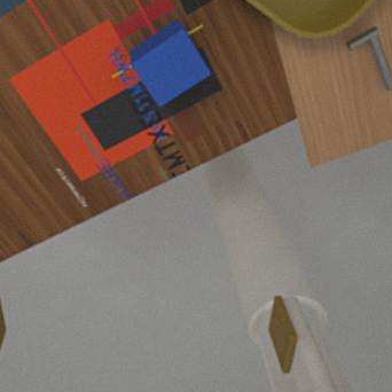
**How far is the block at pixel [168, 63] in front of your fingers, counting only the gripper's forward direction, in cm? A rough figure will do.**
approx. 26 centimetres

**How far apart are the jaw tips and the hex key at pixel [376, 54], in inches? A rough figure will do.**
approx. 14 inches

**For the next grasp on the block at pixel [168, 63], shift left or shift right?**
right

